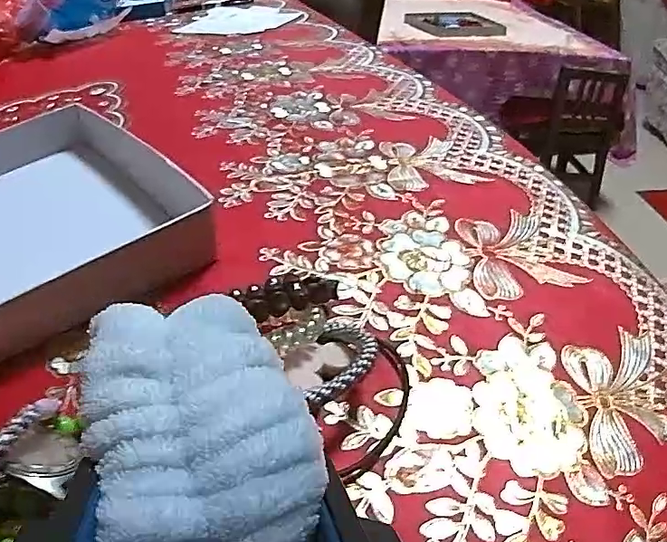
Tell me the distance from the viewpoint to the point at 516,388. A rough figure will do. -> ~9 in.
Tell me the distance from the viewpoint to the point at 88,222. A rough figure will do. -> ~12 in.
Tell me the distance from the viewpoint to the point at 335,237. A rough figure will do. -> ~12 in.
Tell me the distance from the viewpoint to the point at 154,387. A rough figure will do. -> ~4 in.
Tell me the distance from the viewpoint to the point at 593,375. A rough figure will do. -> ~9 in.
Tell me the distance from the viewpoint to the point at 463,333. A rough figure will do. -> ~10 in.
